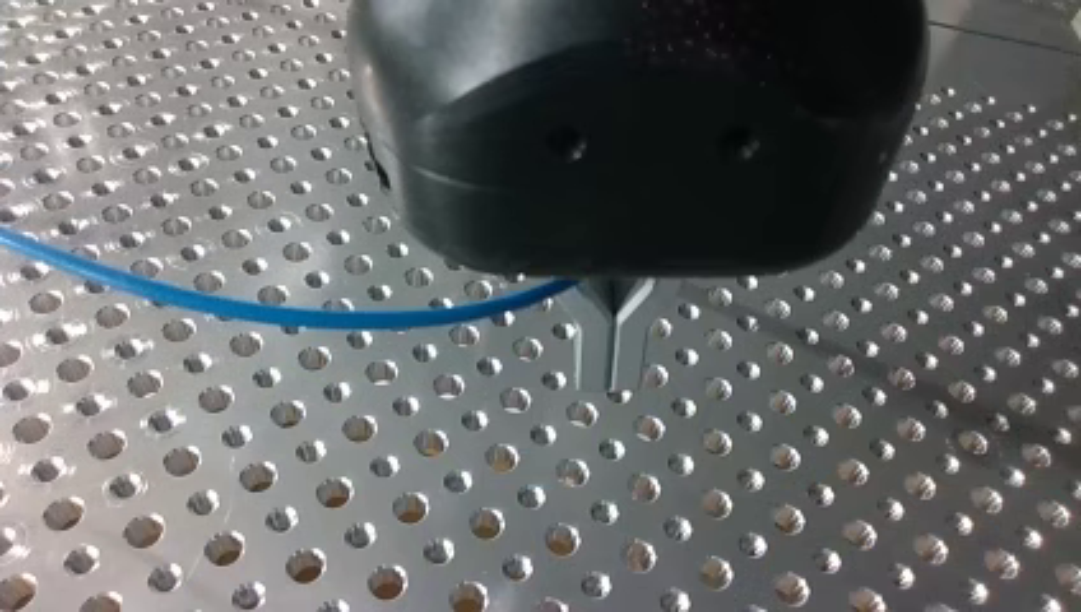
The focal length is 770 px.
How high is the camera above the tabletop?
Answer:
7.2 inches.
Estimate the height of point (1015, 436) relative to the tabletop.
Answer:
0.0 inches.
